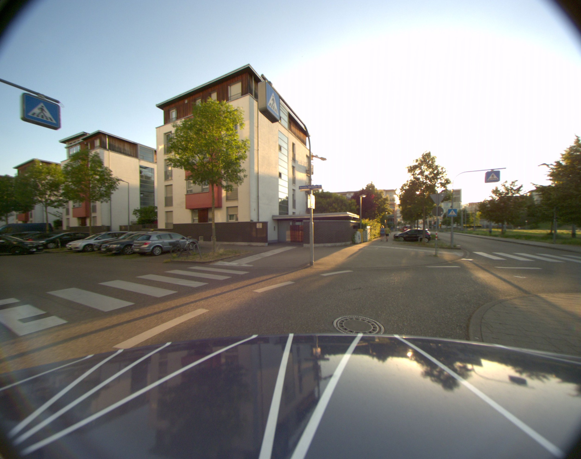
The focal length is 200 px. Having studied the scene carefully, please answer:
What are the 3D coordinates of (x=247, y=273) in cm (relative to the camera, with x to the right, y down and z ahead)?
(-184, 172, 848)

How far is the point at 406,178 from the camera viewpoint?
1815 centimetres

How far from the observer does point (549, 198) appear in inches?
719

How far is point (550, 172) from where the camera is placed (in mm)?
18059

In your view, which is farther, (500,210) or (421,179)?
(500,210)

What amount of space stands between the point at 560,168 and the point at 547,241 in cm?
966

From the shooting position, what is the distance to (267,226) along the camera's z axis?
19100 mm

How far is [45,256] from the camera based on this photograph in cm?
1469

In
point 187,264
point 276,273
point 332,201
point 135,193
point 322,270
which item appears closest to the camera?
point 276,273

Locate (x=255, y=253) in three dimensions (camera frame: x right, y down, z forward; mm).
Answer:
(-2318, 1399, 13202)

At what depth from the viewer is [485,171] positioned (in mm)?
15416

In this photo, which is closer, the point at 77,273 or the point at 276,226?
the point at 77,273

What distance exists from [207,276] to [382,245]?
49.0 ft

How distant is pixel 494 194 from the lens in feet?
108

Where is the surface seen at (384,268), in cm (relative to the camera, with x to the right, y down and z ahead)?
(435, 171, 959)

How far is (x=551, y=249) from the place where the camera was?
16.1 m

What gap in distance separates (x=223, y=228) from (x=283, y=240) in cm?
594

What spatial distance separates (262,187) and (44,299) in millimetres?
14776

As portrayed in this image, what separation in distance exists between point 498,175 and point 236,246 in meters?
20.7

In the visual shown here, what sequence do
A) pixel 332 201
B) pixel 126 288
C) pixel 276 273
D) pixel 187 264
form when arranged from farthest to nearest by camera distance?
pixel 332 201
pixel 187 264
pixel 276 273
pixel 126 288

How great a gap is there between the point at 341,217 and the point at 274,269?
9610 millimetres

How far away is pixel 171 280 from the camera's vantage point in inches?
284

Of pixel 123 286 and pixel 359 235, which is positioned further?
pixel 359 235
